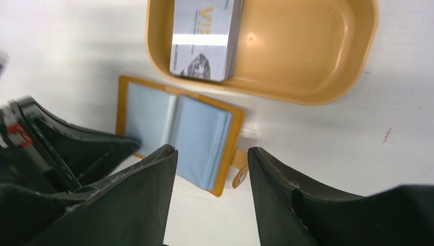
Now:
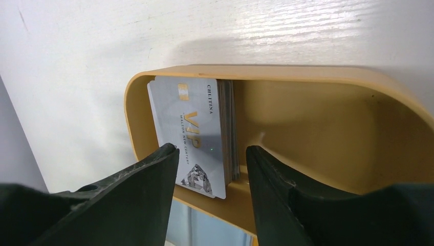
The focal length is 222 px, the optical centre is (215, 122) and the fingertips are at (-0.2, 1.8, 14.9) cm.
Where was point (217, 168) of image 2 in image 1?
[221, 53]
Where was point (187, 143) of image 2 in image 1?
[196, 35]
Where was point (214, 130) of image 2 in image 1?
[224, 25]
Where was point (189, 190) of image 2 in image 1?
[187, 78]
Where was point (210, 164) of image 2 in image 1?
[214, 51]
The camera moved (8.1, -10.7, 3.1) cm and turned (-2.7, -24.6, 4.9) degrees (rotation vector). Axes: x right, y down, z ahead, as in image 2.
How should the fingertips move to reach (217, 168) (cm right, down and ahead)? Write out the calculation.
In image 1: (221, 53)
Lens distortion: small
With the camera's turn undone = (221, 53) rotated by (2.7, 24.6, -4.9) degrees = (317, 28)
Disparity in y = 28 - 168 = -140 px
Pixels from centre = 28 - 122 = -94 px
Depth = (focal length * move down - pixels from centre * move ahead) / disparity = (222 * (-10.7) - (-94) * 3.1) / (-140) = (-2375.4 - (-291.4)) / (-140) = -2084 / (-140) = 14.9 cm
Right of the camera = (x - centre x) * depth / focal length = (217 - 215) * 14.9 / 222 = 0.1 cm
Down from the camera = (y - centre y) * depth / focal length = (168 - 122) * 14.9 / 222 = 3.1 cm
Offset = (right, down, depth) - fingertips = (0.1, 3.1, 14.9) - (-0.2, 1.8, 14.9) = (0.3, 1.3, 0.0) cm
Between the fingers? yes
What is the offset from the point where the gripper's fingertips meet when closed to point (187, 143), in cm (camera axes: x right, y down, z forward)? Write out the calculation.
In image 1: (196, 35)
Lens distortion: small
With the camera's turn undone = (196, 35) rotated by (2.7, 24.6, -4.9) degrees = (286, 16)
Disparity in y = 16 - 143 = -127 px
Pixels from centre = 16 - 122 = -106 px
Depth = (focal length * move down - pixels from centre * move ahead) / disparity = (222 * (-10.7) - (-106) * 3.1) / (-127) = (-2375.4 - (-328.6)) / (-127) = -2046.8 / (-127) = 16.1 cm
Right of the camera = (x - centre x) * depth / focal length = (187 - 215) * 16.1 / 222 = -2.0 cm
Down from the camera = (y - centre y) * depth / focal length = (143 - 122) * 16.1 / 222 = 1.5 cm
Offset = (right, down, depth) - fingertips = (-2.0, 1.5, 16.1) - (-0.2, 1.8, 14.9) = (-1.8, -0.3, 1.2) cm
Between the fingers? maybe
